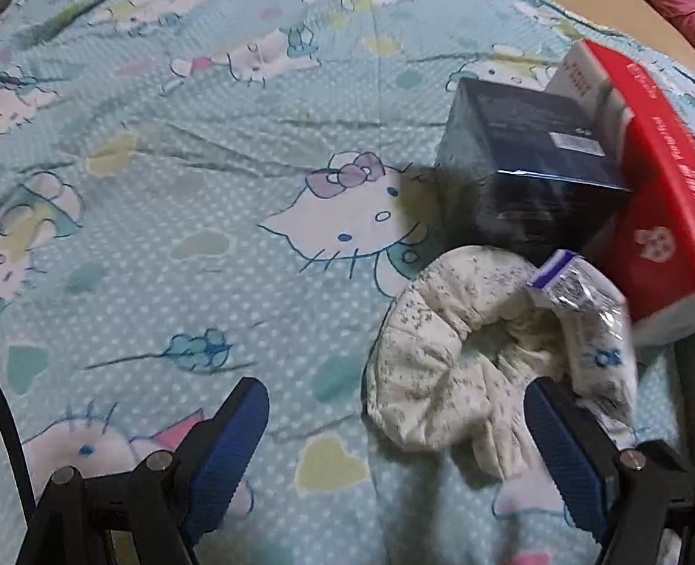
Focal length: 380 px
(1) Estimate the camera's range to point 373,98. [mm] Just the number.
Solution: 232
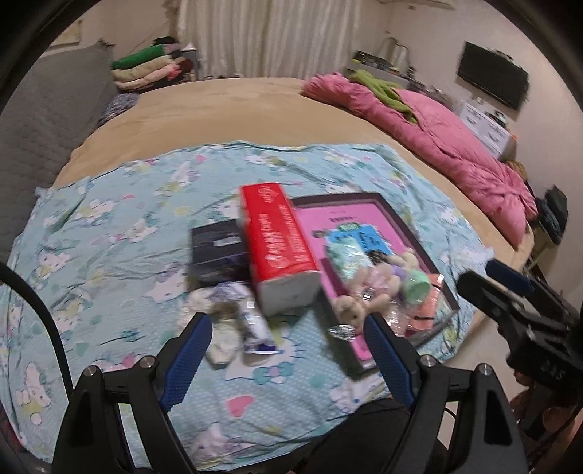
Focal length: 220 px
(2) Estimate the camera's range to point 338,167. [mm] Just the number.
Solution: 556
